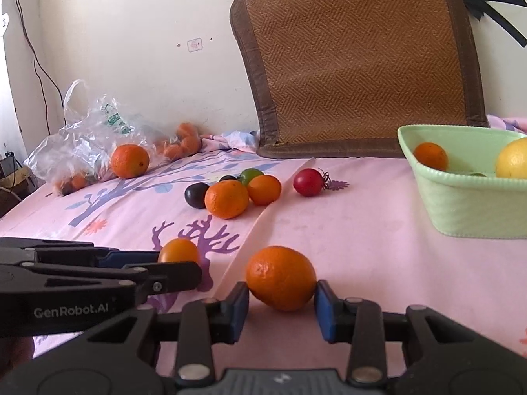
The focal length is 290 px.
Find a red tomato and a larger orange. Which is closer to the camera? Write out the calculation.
Red tomato: at (309, 180), depth: about 27.6 cm
Larger orange: at (281, 278), depth: about 13.0 cm
Depths: 13.0 < 27.6
Answer: larger orange
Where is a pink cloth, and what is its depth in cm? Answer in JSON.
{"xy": [368, 237], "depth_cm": 20.8}
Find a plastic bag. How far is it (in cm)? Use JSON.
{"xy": [72, 159], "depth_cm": 47.3}
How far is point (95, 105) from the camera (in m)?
0.478
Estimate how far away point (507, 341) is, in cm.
10.7
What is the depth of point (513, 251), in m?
0.160
